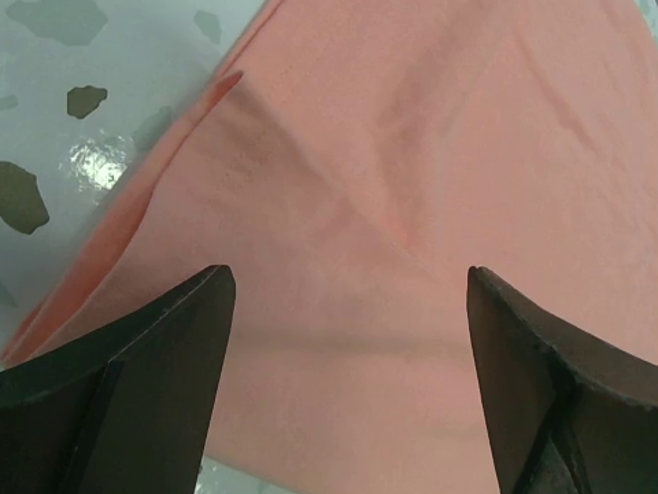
* **axial distance tip to the pink cloth seen at (x=455, y=99):** 5 in
* **the pink cloth seen at (x=455, y=99) lateral displacement:** right 2 in
